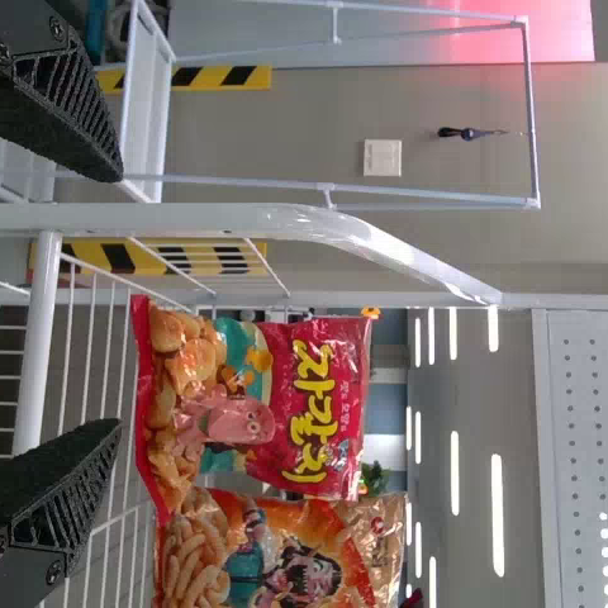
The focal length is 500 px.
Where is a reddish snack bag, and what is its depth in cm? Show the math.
Position in the image: (319, 373)
Endpoints: (301, 491), (315, 318)
Apparent span = sqrt((315 - 301)^2 + (491 - 318)^2) = 174 px
Actual span: about 15.0 cm
Depth = focal length * actual span / apparent span = 500 * 15.0 / 174 = 43.1 cm
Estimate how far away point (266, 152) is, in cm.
160.7
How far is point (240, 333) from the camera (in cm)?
42.0
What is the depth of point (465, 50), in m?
1.578
